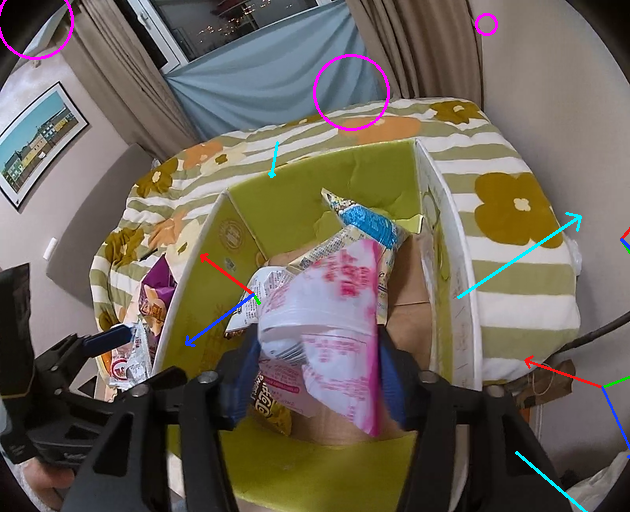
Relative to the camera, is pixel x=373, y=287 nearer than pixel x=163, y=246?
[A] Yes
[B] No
[A]
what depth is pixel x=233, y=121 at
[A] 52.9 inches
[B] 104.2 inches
[A]
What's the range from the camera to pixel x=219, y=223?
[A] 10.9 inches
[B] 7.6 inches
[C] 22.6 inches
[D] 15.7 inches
[A]
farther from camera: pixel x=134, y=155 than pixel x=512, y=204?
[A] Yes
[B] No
[A]
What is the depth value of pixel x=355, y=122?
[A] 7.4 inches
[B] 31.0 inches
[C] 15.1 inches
[B]
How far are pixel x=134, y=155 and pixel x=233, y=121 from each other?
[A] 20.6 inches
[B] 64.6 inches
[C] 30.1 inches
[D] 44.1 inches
[C]
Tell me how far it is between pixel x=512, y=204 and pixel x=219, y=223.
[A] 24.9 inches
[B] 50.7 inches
[A]
